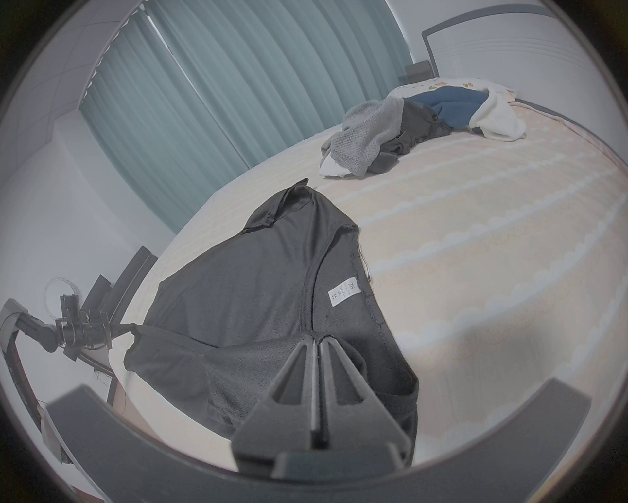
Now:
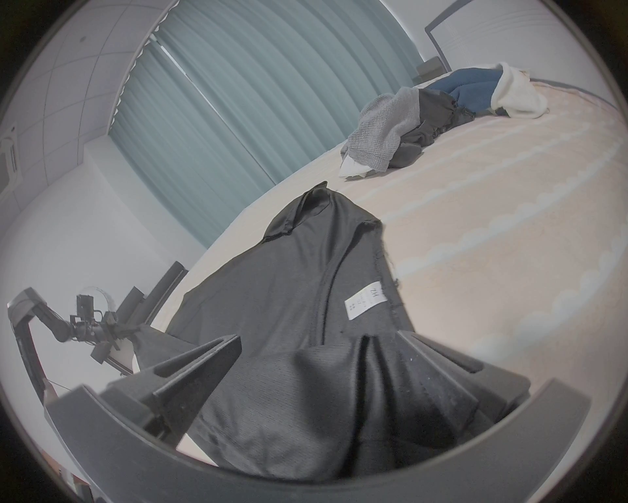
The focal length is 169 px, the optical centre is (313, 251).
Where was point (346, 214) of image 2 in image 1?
[327, 215]
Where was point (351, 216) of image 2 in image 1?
[331, 218]
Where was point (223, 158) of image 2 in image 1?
[196, 138]
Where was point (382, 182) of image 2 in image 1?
[359, 186]
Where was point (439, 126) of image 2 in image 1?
[417, 137]
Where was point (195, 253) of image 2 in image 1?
[164, 238]
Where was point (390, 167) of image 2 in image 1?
[367, 172]
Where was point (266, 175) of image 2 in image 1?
[240, 158]
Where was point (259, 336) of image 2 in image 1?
[252, 323]
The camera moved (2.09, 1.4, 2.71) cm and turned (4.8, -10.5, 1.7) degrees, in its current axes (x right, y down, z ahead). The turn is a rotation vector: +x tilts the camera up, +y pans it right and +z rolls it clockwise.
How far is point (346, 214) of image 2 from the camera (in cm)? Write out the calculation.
In image 1: (327, 215)
Lens distortion: small
Without the rotation = (327, 215) rotated by (-4.8, 10.5, -1.7) degrees = (358, 228)
Parallax in y = 228 - 214 = 14 px
Pixels from centre = 228 - 251 = -23 px
Depth = (focal length * move down - pixels from centre * move ahead) / parallax = (169 * 1.4 - (-23) * 2.71) / 14 = (236.6 - (-62.33)) / 14 = 298.93 / 14 = 21.4 cm
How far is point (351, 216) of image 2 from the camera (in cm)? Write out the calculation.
In image 1: (331, 218)
Lens distortion: small
Without the rotation = (331, 218) rotated by (-4.8, 10.5, -1.7) degrees = (362, 231)
Parallax in y = 231 - 216 = 15 px
Pixels from centre = 231 - 251 = -20 px
Depth = (focal length * move down - pixels from centre * move ahead) / parallax = (169 * 1.4 - (-20) * 2.71) / 15 = (236.6 - (-54.2)) / 15 = 290.8 / 15 = 19.4 cm
